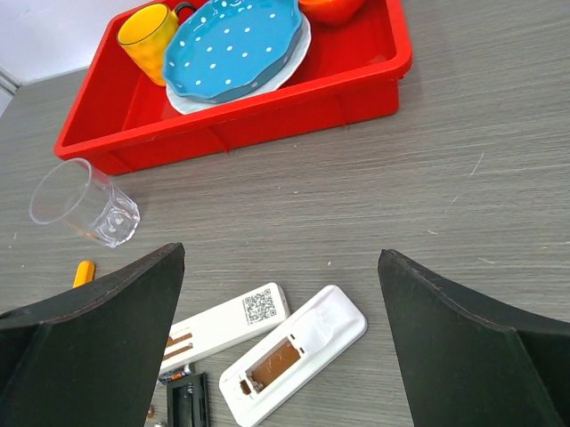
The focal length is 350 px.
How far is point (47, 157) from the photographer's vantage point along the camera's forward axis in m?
0.582

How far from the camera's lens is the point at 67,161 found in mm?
392

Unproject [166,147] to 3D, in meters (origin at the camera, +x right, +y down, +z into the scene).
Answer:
(-0.146, -0.080, 0.422)

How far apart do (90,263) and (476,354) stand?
1.451 ft

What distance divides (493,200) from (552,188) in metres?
0.046

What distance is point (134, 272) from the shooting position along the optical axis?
0.363 ft

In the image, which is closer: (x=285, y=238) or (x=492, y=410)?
(x=492, y=410)

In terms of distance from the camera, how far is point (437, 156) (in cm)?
33.9

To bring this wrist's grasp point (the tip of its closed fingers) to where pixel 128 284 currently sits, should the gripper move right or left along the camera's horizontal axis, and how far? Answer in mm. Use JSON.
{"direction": "left", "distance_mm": 43}

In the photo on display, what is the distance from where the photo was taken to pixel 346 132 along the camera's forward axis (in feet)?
1.283

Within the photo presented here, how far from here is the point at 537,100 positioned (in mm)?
331

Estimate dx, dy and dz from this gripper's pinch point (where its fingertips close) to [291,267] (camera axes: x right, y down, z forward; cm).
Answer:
(0.8, 3.4, 18.8)

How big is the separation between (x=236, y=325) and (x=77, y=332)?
0.241 m

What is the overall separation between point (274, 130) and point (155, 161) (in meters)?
0.171

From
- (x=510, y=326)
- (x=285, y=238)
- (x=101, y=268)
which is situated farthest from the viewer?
(x=101, y=268)

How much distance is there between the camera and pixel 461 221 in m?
0.303

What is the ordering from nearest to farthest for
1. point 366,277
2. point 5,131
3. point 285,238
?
point 366,277 → point 285,238 → point 5,131

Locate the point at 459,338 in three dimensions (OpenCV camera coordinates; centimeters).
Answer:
(4.0, 2.9, 8.0)

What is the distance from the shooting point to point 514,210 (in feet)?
0.957

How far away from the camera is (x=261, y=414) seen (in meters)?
0.270

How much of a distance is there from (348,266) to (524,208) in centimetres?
15.5

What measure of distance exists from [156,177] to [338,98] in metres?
0.263

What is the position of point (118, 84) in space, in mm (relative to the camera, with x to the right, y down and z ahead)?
(-261, -199, 537)

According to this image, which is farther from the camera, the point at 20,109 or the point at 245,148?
the point at 20,109

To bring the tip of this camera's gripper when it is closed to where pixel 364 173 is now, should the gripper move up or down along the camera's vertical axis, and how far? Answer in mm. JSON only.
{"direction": "up", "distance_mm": 59}

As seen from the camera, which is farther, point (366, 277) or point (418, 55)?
point (418, 55)

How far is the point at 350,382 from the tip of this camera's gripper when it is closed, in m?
0.178
